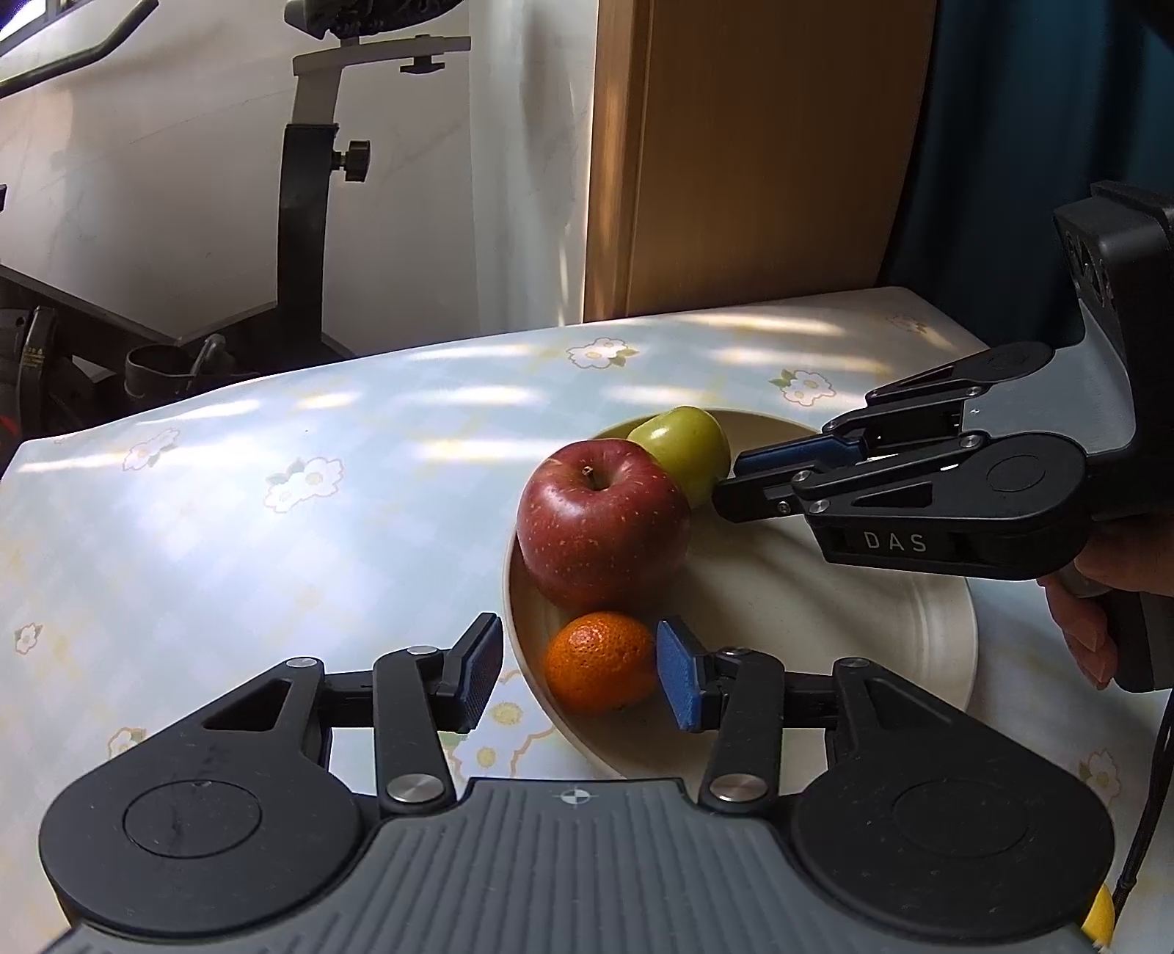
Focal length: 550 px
**Is the large red apple near column 601, row 514 narrow enough for the fingers, given they open to 9 centimetres?
[1] No [2] Yes**
2

**Hey, how would you shift the round cream-coloured plate near column 752, row 584 so it ends up where the green apple near column 687, row 442 is? Use the camera's left/right, up/down and forward/back.
[1] 3 centimetres right, 6 centimetres down and 0 centimetres back [2] 3 centimetres left, 6 centimetres up and 0 centimetres back [3] 3 centimetres right, 6 centimetres up and 0 centimetres back [4] 3 centimetres left, 6 centimetres down and 0 centimetres back**
2

